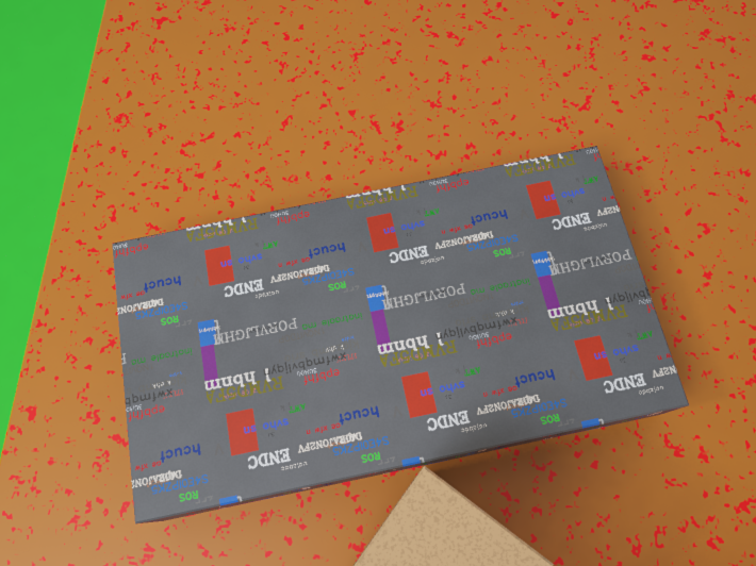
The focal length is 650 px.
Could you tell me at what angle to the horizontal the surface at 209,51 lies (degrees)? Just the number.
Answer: 0
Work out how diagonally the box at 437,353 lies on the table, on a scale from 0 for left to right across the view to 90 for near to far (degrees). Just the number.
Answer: 12
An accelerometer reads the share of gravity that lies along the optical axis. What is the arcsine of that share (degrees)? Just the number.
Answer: 72
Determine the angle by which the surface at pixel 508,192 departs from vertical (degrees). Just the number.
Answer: 90
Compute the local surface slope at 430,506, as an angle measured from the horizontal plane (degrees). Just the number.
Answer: 0
